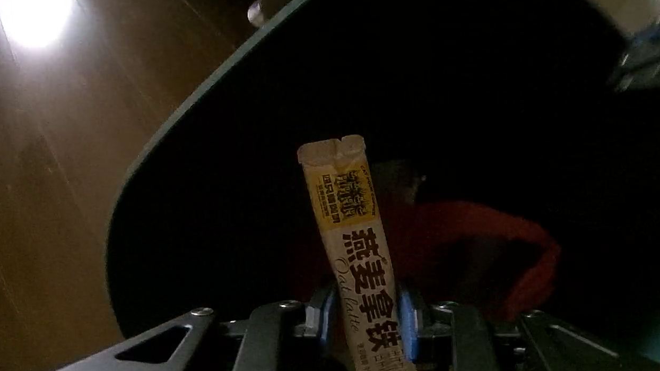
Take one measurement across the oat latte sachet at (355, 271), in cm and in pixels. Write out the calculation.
Real span ≈ 2.0 cm
Edge pixels: (334, 276), (391, 263)
Apparent span = √((391 - 334)² + (276 - 263)²) = 58 px
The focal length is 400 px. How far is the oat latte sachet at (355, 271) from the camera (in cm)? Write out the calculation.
Depth = focal length × real span / apparent span = 400 × 2.0 / 58 = 13.8 cm
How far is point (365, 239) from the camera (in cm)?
13.8
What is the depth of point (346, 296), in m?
0.137
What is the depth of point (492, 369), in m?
0.075
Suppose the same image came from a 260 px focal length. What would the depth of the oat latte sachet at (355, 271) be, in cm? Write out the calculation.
Depth = focal length × real span / apparent span = 260 × 2.0 / 58 = 9.0 cm
